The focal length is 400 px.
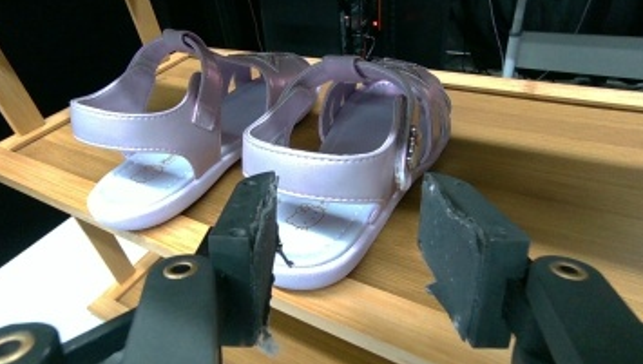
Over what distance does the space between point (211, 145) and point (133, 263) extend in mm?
298

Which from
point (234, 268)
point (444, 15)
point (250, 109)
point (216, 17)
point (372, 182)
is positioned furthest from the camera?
point (444, 15)

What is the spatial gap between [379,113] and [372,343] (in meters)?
0.138

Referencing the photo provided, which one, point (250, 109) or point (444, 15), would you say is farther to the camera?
point (444, 15)

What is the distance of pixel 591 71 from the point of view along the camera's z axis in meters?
1.526

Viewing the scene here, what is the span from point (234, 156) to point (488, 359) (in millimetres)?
158

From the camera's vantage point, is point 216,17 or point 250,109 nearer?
point 250,109

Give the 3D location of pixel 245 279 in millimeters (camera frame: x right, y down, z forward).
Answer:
(-14, 18, 71)

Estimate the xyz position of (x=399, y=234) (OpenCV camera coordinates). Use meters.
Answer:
(0.034, 0.023, 0.175)

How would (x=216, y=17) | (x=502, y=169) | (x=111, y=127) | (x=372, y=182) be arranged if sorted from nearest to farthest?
(x=372, y=182) → (x=111, y=127) → (x=502, y=169) → (x=216, y=17)

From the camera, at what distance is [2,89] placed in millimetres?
272

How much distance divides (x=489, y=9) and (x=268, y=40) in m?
1.043

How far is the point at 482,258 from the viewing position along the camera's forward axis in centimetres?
7.0

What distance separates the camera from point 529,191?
0.637 ft

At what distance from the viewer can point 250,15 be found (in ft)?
4.929

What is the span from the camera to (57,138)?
0.944 feet

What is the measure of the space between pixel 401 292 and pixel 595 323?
0.098 meters

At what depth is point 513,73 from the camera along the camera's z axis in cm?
165.4

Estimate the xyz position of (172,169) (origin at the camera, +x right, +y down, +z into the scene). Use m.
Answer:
(-0.081, -0.007, 0.212)

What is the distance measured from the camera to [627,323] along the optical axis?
55 millimetres

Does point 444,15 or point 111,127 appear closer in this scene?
point 111,127

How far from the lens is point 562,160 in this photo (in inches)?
8.25
